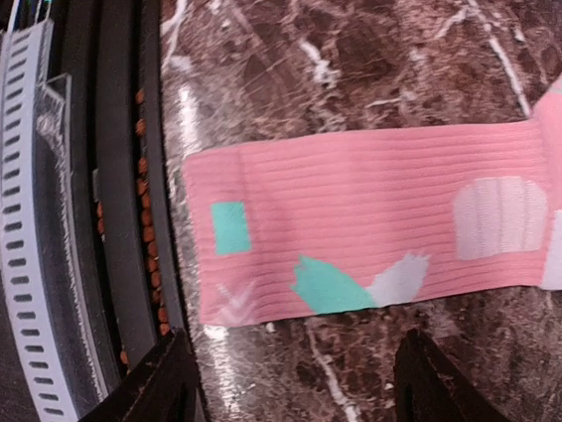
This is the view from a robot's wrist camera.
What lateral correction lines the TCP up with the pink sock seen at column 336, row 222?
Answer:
Approximately 1.8 centimetres to the right.
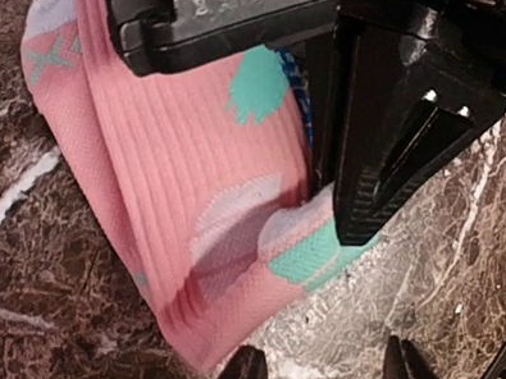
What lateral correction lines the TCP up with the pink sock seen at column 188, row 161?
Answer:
Approximately 4.4 centimetres to the left.
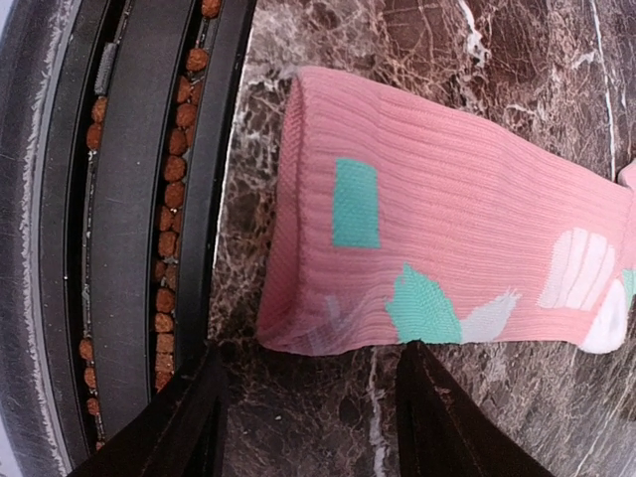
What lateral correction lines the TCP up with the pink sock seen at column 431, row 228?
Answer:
Approximately 3.9 centimetres to the right.
